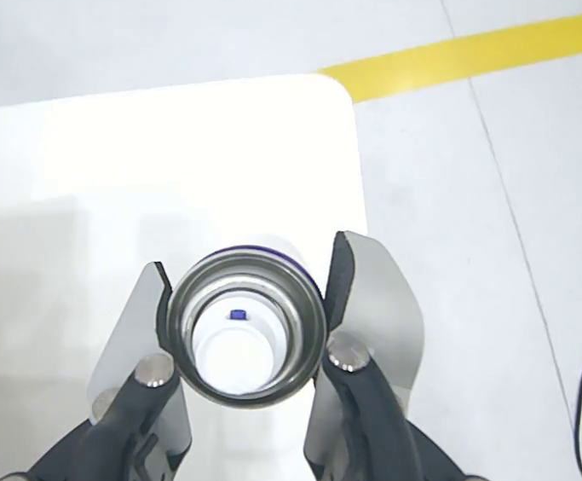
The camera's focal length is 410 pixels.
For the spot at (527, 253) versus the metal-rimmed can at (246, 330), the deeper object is the spot at (527, 253).
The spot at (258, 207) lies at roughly 29 centimeters from the camera.
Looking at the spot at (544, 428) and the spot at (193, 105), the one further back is the spot at (544, 428).
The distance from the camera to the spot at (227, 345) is 10 centimeters.
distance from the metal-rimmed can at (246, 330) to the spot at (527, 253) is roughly 93 centimeters
